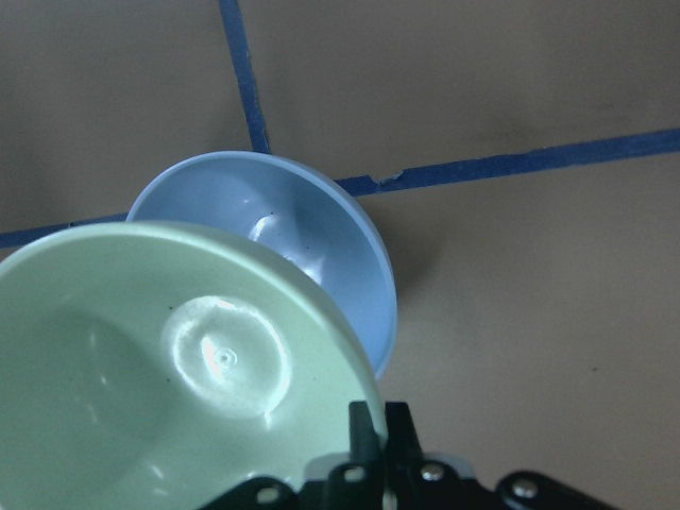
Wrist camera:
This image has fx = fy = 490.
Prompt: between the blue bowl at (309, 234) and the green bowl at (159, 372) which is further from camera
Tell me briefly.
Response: The blue bowl, by depth.

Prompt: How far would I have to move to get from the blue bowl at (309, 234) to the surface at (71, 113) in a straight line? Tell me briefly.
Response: Approximately 6.1 in.

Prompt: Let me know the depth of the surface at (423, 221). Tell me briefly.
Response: Roughly 9.7 in.

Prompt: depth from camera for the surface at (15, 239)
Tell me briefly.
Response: 12.8 in from the camera.

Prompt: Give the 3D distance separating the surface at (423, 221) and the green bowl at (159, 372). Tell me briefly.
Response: Somewhere around 5.5 in.

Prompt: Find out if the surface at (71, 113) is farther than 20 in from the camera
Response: no

